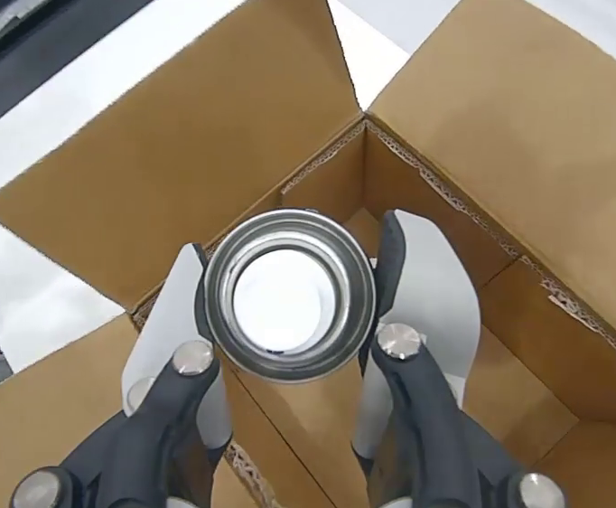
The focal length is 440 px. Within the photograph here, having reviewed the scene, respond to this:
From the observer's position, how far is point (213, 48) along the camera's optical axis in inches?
9.36

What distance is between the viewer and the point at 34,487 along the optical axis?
0.233ft

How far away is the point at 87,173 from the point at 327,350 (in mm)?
201

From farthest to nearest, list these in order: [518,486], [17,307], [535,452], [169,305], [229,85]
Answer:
[17,307] → [535,452] → [229,85] → [169,305] → [518,486]

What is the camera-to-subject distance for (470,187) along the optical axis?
0.296m

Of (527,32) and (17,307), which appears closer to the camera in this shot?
(527,32)

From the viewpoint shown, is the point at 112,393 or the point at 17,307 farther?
the point at 17,307

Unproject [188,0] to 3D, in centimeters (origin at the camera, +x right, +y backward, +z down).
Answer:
(-17.4, -59.9, -35.2)

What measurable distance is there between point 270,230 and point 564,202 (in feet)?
0.792

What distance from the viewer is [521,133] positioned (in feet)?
0.940

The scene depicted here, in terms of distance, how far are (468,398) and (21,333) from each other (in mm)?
470

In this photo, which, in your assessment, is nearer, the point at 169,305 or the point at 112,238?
the point at 169,305

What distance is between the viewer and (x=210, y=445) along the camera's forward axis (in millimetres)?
88

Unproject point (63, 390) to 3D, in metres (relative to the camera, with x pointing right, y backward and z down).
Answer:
(-0.149, -0.267, 0.086)

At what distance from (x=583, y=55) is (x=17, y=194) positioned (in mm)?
349

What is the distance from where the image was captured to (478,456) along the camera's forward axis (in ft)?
0.240

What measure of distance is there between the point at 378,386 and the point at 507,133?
26.1 cm

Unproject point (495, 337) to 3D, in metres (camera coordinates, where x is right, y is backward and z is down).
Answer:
(0.175, -0.417, 0.085)

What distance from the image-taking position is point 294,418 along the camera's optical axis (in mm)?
417

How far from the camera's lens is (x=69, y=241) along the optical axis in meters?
0.254

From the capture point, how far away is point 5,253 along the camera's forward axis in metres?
0.515

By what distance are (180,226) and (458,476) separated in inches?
10.17

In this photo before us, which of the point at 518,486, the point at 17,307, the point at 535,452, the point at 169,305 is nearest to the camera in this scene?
the point at 518,486
